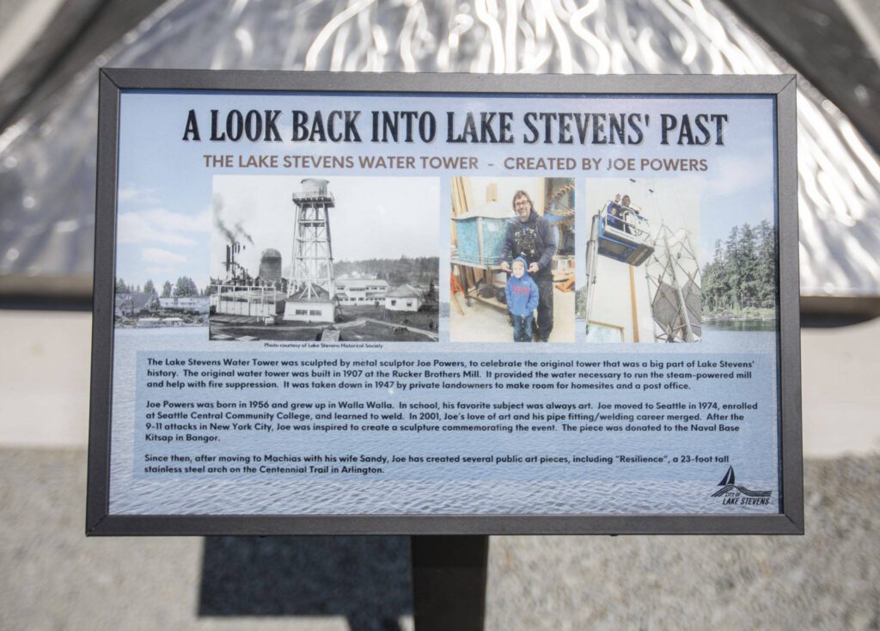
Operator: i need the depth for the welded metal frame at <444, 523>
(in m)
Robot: 0.724 m
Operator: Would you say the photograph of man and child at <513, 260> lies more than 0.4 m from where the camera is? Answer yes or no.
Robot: Yes
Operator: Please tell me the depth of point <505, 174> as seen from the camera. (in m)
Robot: 0.732 m
